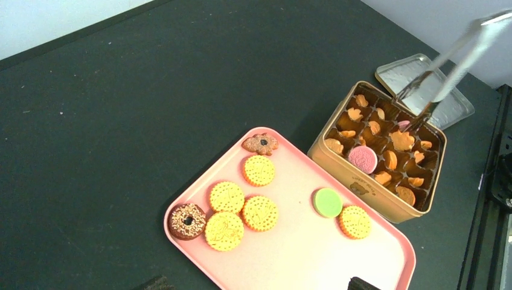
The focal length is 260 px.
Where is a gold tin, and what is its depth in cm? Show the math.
Pixel: (377, 194)
Opposite edges: (330, 119), (435, 188)
Size in the image = √((435 − 330)² + (188 − 119)²) = 126 px
True size ≈ 18.7 cm
Distance from the camera = focal length × true size ÷ size in the image = 260 × 18.7 ÷ 126 = 38.6 cm
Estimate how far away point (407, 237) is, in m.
0.40
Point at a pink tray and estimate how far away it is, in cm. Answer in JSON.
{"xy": [301, 256], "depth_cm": 34.1}
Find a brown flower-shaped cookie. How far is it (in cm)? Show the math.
Pixel: (262, 143)
Opposite edges: (246, 139), (277, 148)
Size in the image = √((277 − 246)² + (148 − 139)²) = 32 px
True size ≈ 4.9 cm
Distance from the camera = focal length × true size ÷ size in the image = 260 × 4.9 ÷ 32 = 39.8 cm
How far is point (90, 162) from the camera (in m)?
0.34
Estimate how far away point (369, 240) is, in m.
0.38
